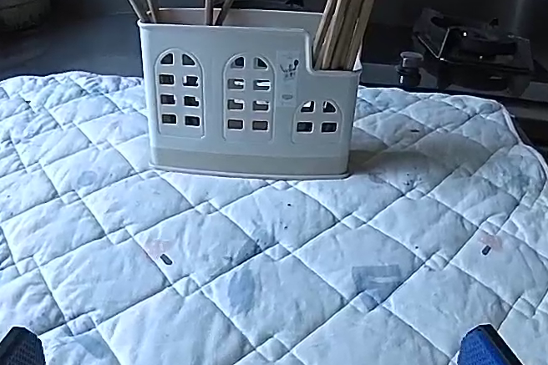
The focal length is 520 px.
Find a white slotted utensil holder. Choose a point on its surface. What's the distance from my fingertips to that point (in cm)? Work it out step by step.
Where the fingertips would meet: pixel (250, 329), depth ≈ 12.9 cm
White slotted utensil holder: pixel (237, 96), depth ≈ 44.1 cm
Forward = object depth - fingertip depth = 44.1 - 12.9 = 31.2 cm
Right of the fingertips ≈ -0.9 cm
Down from the fingertips ≈ -11.5 cm
Total distance = √(forward² + right² + down²) = √(31.2² + (-0.9)² + (-11.5)²) = 33.3 cm
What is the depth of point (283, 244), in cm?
40.1
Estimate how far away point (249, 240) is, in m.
0.40
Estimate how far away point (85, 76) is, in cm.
70.7
